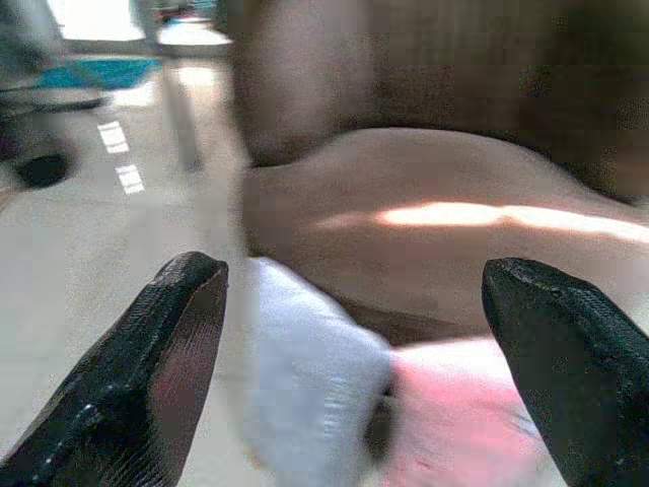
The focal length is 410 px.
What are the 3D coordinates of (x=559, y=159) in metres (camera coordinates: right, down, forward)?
(0.468, -0.164, 0.826)

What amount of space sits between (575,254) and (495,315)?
1.974 feet

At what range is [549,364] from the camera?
0.248 feet

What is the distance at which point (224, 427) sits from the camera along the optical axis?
0.786 metres

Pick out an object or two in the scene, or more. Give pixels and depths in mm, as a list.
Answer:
- grey pillow (303, 406): 549 mm
- sofa seat (446, 232): 611 mm

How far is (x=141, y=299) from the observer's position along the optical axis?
0.240 ft

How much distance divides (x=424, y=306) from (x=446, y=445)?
0.180 metres

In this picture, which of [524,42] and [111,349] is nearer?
[111,349]

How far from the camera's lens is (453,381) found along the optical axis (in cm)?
50.0

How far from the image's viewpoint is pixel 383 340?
0.602 meters

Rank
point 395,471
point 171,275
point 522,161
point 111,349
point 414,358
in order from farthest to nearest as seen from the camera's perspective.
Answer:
point 522,161 → point 395,471 → point 414,358 → point 171,275 → point 111,349

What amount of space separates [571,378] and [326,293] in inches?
20.98

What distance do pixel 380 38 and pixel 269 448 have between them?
0.781 m

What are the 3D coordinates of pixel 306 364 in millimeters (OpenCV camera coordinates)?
(-24, 159, 537)

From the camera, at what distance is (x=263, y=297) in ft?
1.946

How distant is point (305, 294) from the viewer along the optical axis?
582mm

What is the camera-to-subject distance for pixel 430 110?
88.5cm

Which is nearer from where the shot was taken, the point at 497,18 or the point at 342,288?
the point at 342,288
